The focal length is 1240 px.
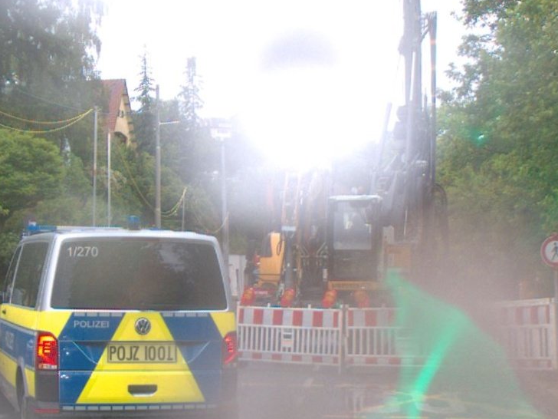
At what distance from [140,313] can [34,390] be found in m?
1.11

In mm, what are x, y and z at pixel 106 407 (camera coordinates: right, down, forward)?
(-1387, 1521, 9860)

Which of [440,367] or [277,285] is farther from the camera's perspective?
[277,285]

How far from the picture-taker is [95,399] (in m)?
9.88

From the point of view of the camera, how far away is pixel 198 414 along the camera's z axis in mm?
10117

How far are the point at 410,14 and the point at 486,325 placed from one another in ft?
112

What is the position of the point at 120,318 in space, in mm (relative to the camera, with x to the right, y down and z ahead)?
(-1289, 847, 10003)

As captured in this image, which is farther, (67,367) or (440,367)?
(440,367)

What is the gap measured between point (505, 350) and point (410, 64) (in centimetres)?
3394

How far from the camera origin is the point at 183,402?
10047 millimetres

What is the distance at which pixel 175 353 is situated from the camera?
10.1 m

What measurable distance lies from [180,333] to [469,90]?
3908cm

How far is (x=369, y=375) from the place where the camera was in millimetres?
20452

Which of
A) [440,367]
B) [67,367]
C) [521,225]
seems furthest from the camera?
[521,225]

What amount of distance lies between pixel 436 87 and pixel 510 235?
605 centimetres

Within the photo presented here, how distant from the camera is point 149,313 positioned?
394 inches

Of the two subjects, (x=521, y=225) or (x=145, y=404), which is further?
(x=521, y=225)

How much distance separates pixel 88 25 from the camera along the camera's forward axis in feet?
189

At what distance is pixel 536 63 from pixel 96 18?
3424cm

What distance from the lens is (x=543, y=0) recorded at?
29.0 m

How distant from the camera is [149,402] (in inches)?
391

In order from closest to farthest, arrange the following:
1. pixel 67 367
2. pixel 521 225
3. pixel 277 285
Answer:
1. pixel 67 367
2. pixel 277 285
3. pixel 521 225

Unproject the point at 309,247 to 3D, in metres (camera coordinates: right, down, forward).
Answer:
(0.63, 0.78, 26.54)
